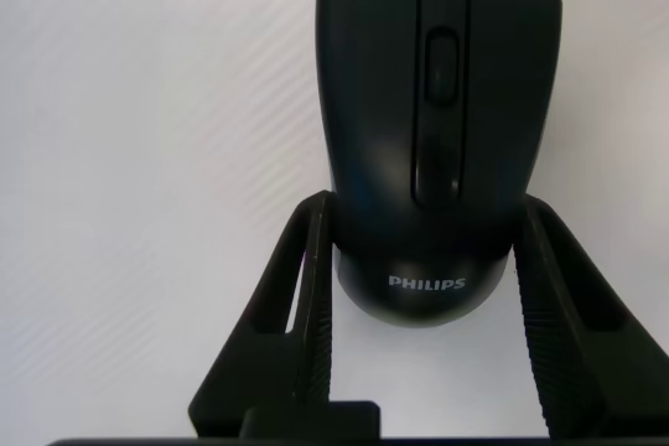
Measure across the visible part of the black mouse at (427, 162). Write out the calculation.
Physical span ≈ 5.1 cm
Edges: (330, 162), (534, 162)
Apparent span = 534 - 330 = 204 px
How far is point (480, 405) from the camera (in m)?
0.211
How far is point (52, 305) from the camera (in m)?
0.183
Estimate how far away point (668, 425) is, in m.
0.064
